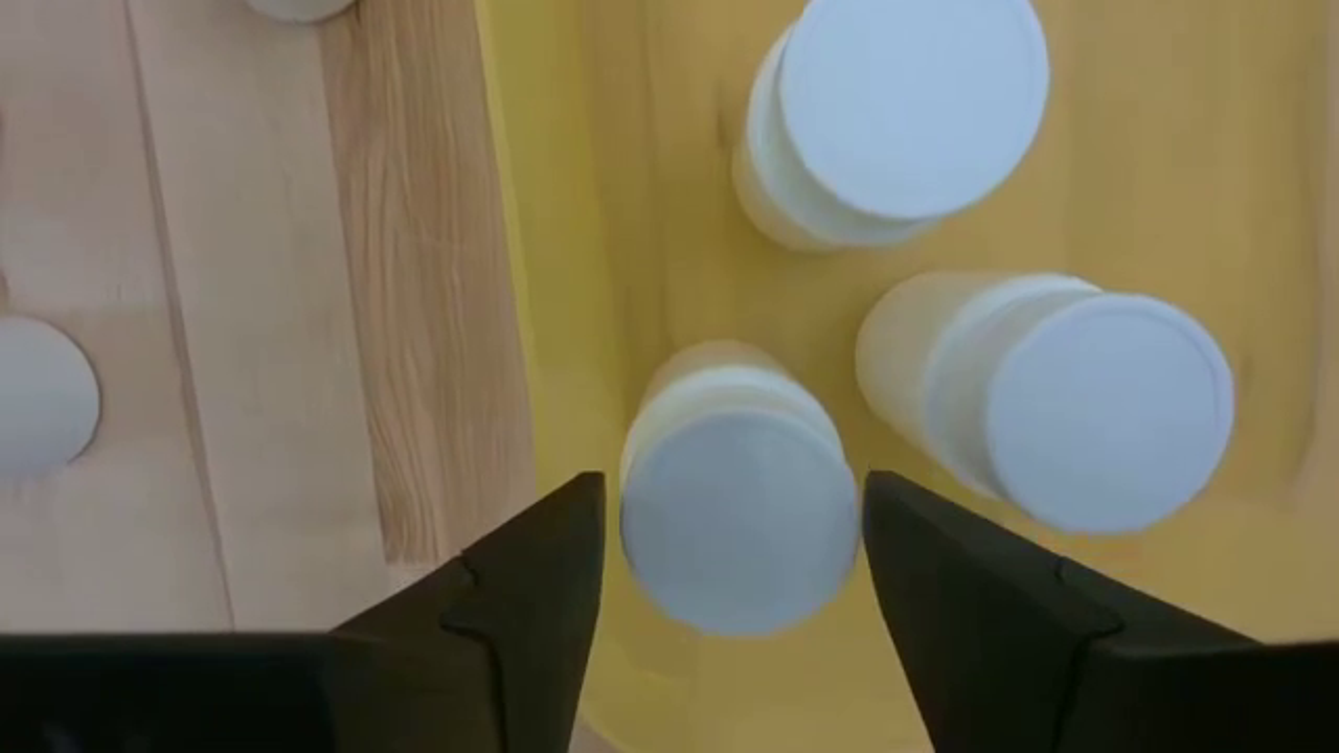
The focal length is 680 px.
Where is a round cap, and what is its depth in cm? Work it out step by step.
Location: (913, 84)
Opposite edges: (783, 109), (1042, 109)
Size in the image = 1042 - 783 = 259 px
Real size ≈ 3.4 cm
Depth = focal length × real size / size in the image = 680 × 3.4 / 259 = 8.9 cm
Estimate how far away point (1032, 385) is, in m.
0.096
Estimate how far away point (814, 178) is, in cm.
9.2
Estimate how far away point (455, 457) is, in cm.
17.3
